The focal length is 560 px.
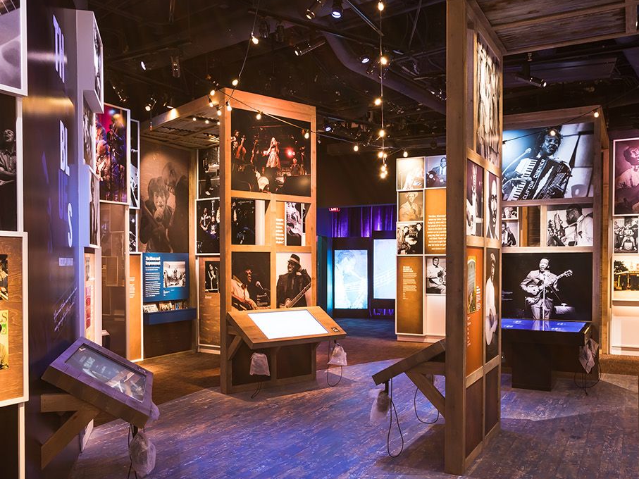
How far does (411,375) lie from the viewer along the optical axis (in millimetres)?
4835

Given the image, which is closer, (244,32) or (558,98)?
(244,32)

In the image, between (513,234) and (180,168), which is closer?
(513,234)

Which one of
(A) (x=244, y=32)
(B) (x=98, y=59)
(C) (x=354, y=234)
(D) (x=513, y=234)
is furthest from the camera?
(C) (x=354, y=234)

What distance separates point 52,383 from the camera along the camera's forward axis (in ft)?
10.6

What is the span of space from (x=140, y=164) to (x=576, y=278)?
7821 millimetres

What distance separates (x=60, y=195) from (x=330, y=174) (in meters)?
12.5

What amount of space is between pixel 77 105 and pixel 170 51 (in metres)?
3.62

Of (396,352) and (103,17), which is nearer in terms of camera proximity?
(103,17)

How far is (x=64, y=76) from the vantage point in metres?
4.45

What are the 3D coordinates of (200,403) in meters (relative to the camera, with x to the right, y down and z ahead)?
(-1.45, 2.01, 6.69)

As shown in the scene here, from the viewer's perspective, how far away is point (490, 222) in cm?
533

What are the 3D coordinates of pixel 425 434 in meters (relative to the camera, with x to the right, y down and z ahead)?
(1.07, 1.97, 5.50)

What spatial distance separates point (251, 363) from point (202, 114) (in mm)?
3956

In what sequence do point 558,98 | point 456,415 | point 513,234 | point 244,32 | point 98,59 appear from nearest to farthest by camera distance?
1. point 456,415
2. point 98,59
3. point 244,32
4. point 513,234
5. point 558,98

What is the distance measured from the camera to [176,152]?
11384 millimetres

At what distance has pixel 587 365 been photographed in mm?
7120

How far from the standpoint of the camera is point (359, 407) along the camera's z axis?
21.4 feet

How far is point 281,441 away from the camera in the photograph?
5.25 metres

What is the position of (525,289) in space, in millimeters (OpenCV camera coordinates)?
(3162, 792, 8522)

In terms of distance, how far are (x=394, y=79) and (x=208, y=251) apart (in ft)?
15.9

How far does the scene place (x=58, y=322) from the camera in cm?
401

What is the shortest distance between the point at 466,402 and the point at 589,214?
18.0 ft
